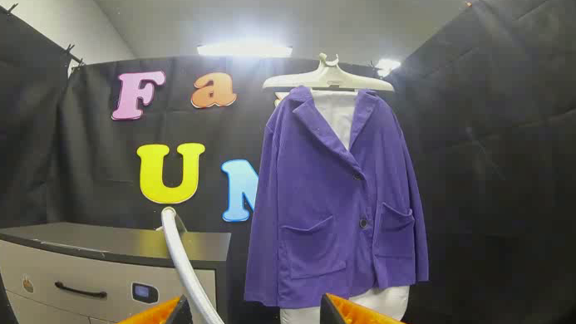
The distance from the grey cabinet at 104,281 to the purple jacket at 336,198 is 51 cm.
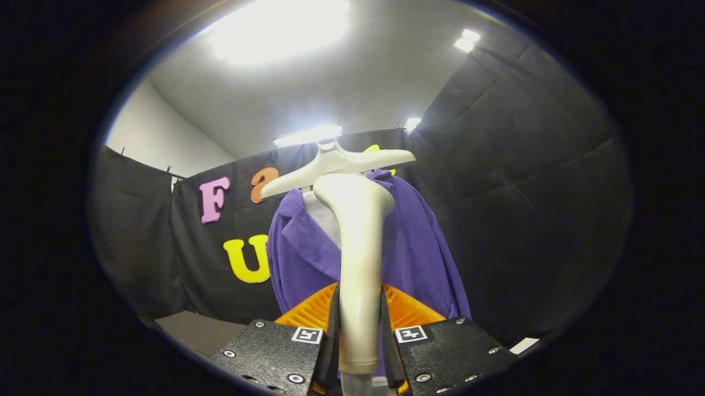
The distance from the purple ribbed garment at 424,253 to the point at 427,278 is 5 cm.
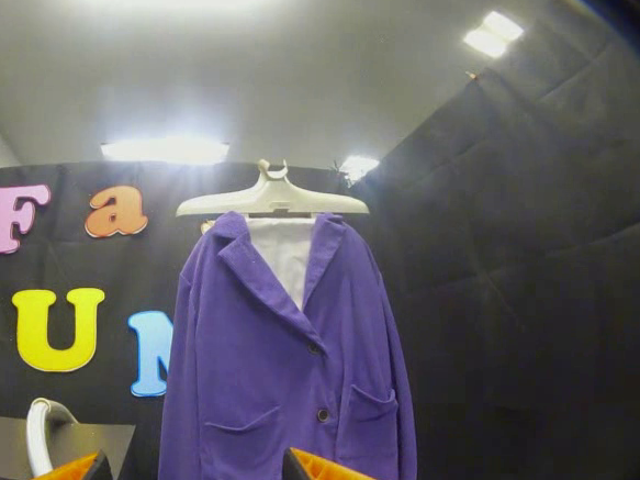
The distance from the purple jacket at 278,377 to the white shirt at 285,254 is 24 cm.
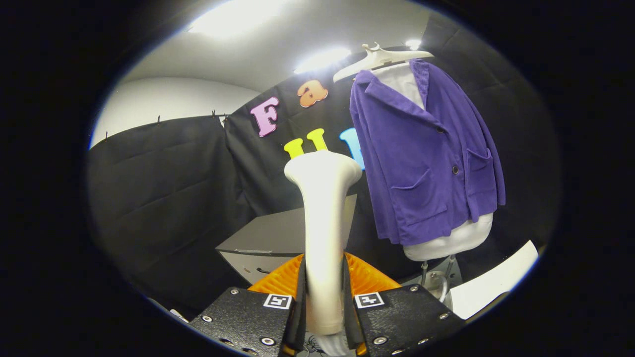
The distance from the mannequin torso at 449,241 to the garment steamer at 324,223 is 47 cm.
